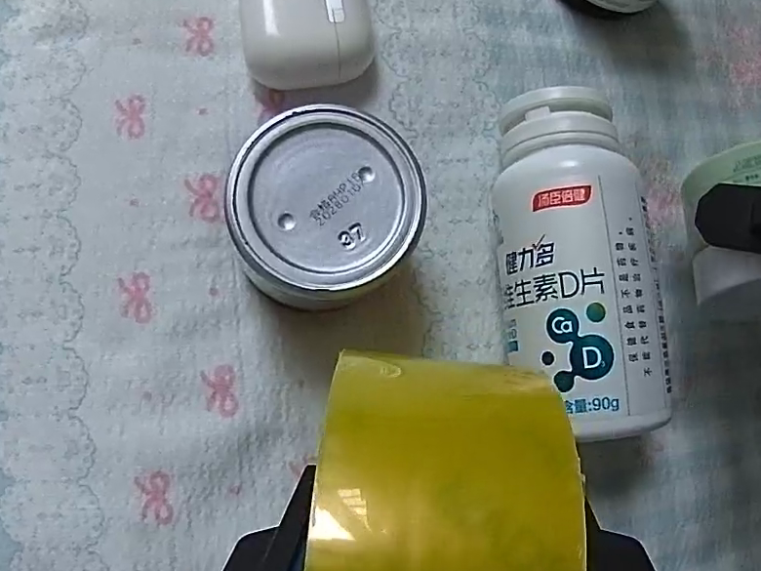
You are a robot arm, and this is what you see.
how wide the white-lidded jar at (574, 239) is?
Roughly 1.9 inches.

Now find how far the white-lidded jar at (574, 239) is from the white lid at (736, 283).
Roughly 2.0 inches.

Need depth of the white lid at (736, 283) from the camera.
Roughly 6.4 inches.

